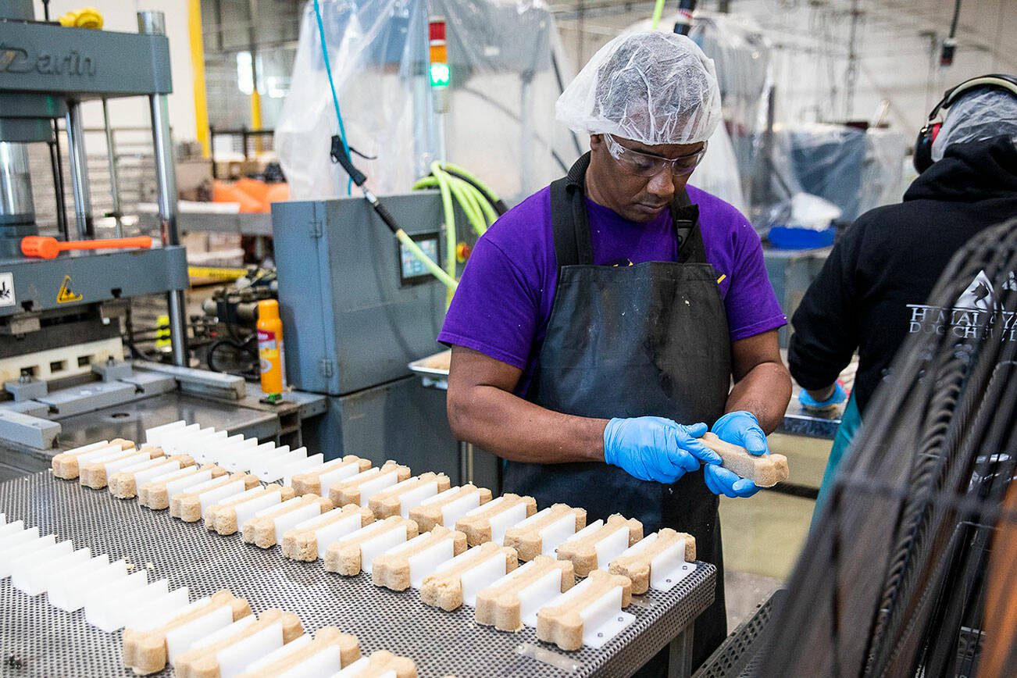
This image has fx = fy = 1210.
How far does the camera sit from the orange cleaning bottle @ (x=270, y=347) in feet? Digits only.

10.4

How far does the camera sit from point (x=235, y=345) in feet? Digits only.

11.5

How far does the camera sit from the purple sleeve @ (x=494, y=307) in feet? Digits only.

7.2

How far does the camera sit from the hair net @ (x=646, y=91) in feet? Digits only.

7.1

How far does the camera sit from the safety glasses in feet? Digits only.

7.0

